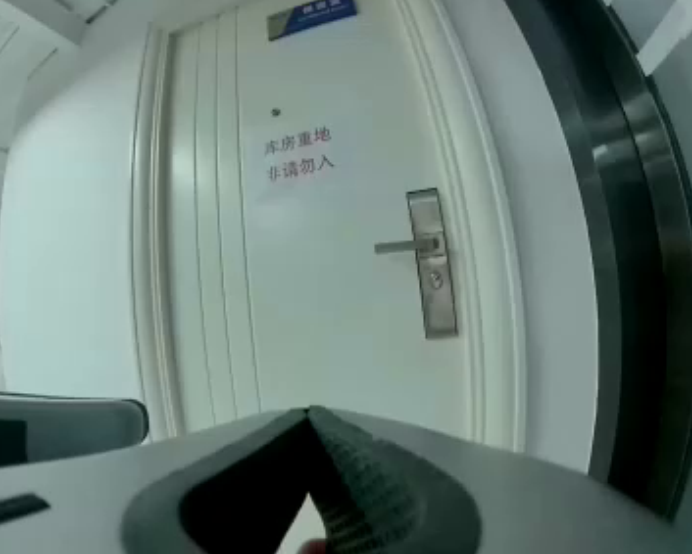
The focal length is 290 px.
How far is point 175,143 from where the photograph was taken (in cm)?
80.5

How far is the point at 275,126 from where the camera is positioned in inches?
29.21

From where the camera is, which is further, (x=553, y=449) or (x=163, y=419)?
(x=163, y=419)

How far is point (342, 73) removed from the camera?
711 mm

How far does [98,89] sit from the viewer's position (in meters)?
0.86

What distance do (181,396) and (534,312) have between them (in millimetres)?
940

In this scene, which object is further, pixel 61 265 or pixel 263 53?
pixel 61 265

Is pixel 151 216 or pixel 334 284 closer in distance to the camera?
pixel 334 284

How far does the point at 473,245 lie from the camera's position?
1.977 feet

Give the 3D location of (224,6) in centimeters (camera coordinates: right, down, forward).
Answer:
(-41.3, -98.4, 77.9)

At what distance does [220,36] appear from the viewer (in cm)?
79.6

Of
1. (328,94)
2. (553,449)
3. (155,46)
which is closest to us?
(553,449)

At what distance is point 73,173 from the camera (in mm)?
858

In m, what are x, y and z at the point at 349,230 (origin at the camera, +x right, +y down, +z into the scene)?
(0.010, -0.111, 0.695)

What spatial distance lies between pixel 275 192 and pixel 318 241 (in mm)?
179

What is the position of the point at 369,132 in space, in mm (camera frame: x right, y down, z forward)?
(64, -360, 693)

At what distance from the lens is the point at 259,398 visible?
0.72m

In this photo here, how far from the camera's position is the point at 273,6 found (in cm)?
76.2

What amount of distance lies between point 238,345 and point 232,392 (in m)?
0.14

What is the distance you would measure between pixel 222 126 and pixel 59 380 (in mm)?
1168

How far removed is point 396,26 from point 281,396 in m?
1.06

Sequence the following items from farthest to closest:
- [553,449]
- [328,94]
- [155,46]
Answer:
[155,46] > [328,94] > [553,449]

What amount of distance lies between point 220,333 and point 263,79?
0.75 meters
